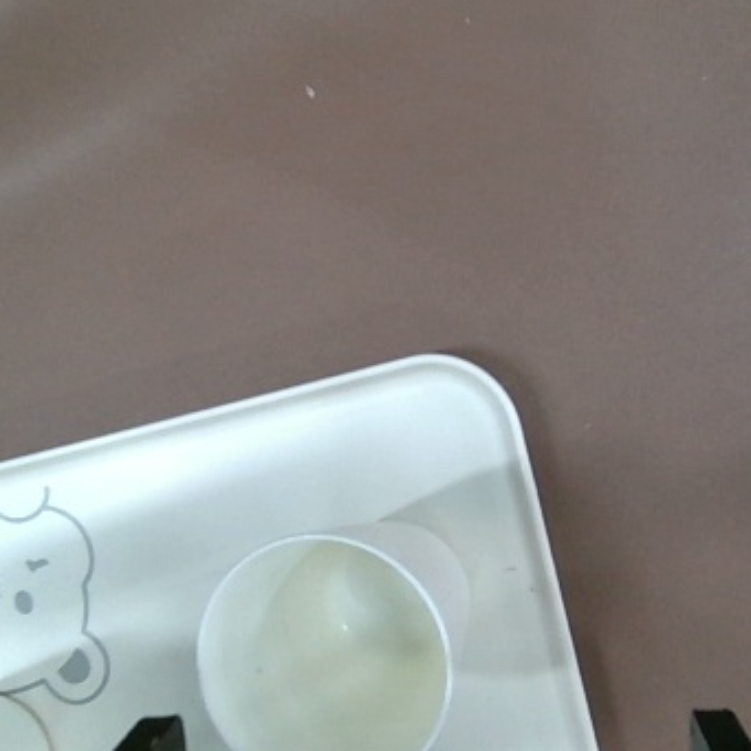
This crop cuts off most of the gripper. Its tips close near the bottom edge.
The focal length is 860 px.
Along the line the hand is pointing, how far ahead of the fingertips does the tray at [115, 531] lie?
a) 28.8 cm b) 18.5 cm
b
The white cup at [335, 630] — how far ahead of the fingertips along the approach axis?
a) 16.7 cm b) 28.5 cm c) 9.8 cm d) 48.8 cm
a
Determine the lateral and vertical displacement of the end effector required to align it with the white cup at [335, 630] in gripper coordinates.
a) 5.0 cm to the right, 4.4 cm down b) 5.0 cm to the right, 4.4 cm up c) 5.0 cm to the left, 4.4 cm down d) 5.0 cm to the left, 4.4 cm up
c
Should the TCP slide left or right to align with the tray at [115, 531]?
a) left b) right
a
